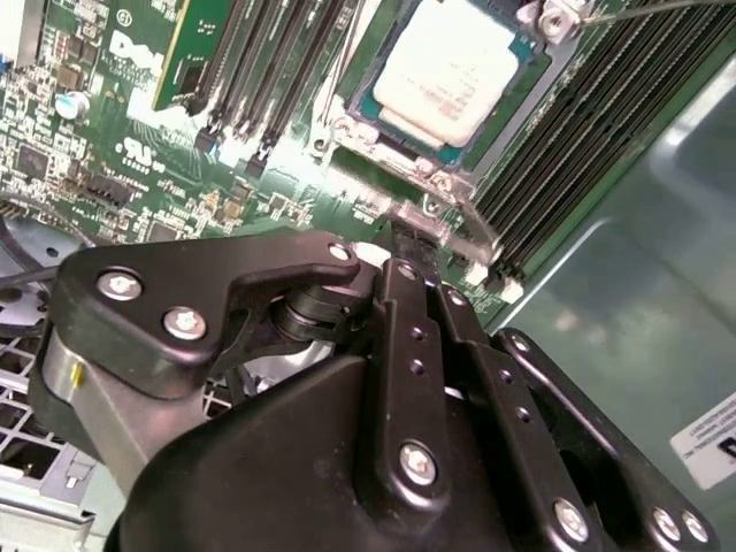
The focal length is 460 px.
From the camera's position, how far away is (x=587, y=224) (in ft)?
0.670

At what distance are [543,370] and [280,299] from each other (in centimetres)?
6.6

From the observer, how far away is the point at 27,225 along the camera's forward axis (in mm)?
219

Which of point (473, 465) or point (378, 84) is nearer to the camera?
point (473, 465)

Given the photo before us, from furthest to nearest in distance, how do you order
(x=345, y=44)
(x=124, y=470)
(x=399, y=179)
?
(x=399, y=179), (x=345, y=44), (x=124, y=470)

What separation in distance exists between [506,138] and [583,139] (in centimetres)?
3.2

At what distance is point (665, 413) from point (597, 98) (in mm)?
118

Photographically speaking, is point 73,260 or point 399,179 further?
point 399,179

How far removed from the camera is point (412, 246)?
0.482 ft

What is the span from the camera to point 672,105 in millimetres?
179

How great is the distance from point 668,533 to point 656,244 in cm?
12.1

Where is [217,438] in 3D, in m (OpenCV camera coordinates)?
(-0.020, 0.022, 0.060)

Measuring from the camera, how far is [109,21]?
0.163 meters

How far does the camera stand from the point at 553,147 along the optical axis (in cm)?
18.7

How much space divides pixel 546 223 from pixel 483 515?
0.531 ft

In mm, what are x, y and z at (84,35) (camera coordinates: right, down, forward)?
(-103, -88, 165)

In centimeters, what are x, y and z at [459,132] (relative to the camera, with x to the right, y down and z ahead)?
(3.6, -5.5, 17.7)

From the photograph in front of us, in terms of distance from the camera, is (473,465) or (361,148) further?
(361,148)

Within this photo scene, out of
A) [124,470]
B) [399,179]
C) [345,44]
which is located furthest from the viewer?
[399,179]

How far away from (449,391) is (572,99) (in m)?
0.138

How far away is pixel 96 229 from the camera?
20.8 cm

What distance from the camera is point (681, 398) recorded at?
135 millimetres

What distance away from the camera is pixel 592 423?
9.8 centimetres
